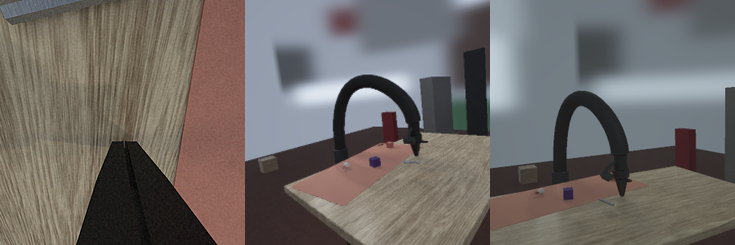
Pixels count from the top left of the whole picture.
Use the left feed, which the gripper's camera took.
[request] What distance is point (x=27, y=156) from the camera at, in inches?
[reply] 4.4 in or so.
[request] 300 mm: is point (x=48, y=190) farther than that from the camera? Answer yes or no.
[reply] No
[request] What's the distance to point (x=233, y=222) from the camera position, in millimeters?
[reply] I'd say 171 mm.
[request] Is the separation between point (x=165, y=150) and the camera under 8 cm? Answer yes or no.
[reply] No
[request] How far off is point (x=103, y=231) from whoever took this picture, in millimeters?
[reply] Maybe 47 mm.
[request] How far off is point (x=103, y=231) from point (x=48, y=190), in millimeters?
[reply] Around 103 mm.
